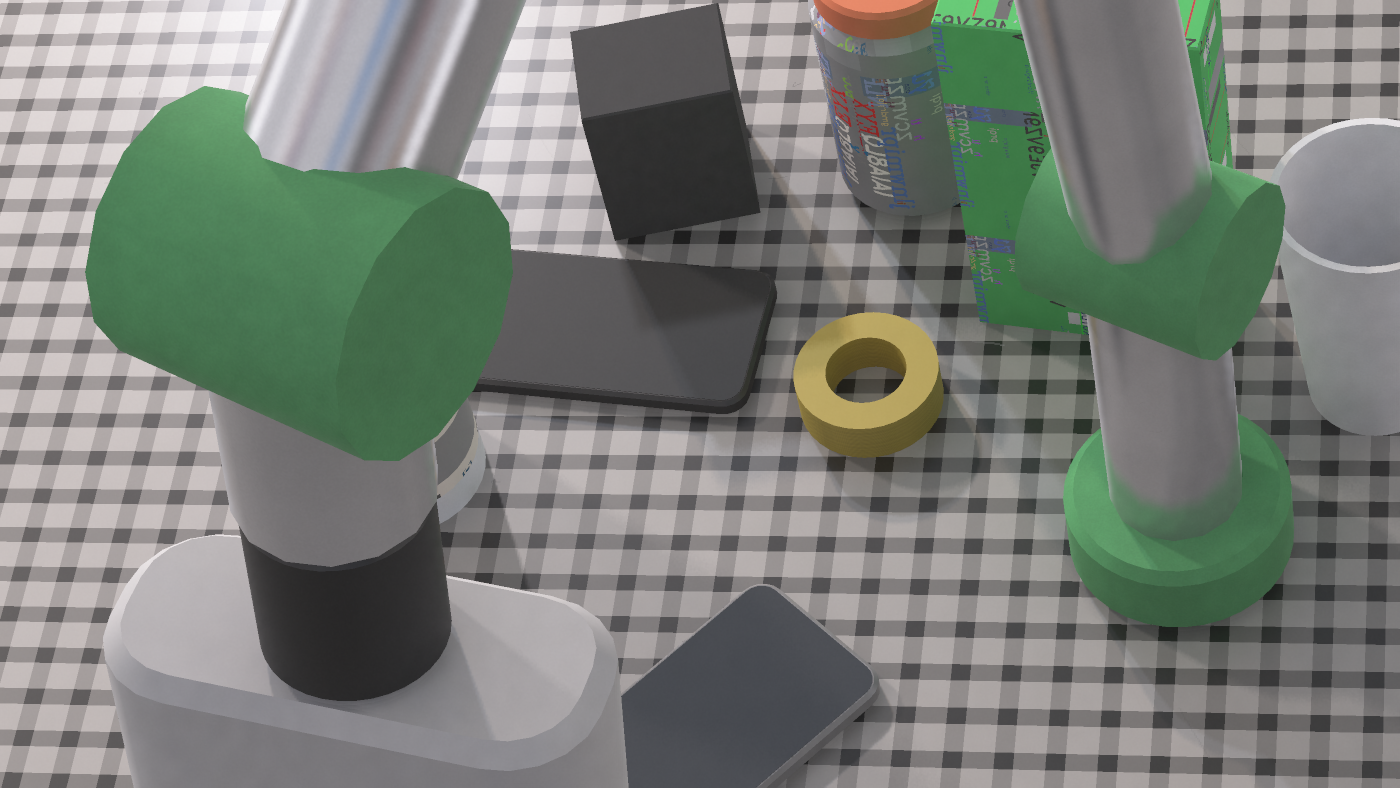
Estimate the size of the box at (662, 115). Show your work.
Real size ~ 9.0 cm
Edges: (643, 17), (684, 227)
Size in pixels = sqrt((684 - 643)**2 + (227 - 17)**2) = 214 px
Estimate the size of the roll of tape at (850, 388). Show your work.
Real size ~ 5.6 cm
Edges: (798, 399), (939, 370)
Size in pixels = sqrt((939 - 798)**2 + (399 - 370)**2) = 144 px
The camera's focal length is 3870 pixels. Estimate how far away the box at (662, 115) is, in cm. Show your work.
Depth = focal length * real size / size in pixels = 3870 * 9.0 / 214 = 162.8 cm
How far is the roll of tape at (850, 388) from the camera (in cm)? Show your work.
Depth = focal length * real size / size in pixels = 3870 * 5.6 / 144 = 150.5 cm
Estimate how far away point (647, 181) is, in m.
1.571
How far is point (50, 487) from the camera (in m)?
1.568
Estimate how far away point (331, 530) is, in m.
0.885
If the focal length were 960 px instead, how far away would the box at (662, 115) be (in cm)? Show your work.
Depth = focal length * real size / size in pixels = 960 * 9.0 / 214 = 40.4 cm
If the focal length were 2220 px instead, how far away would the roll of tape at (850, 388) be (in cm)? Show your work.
Depth = focal length * real size / size in pixels = 2220 * 5.6 / 144 = 86.3 cm
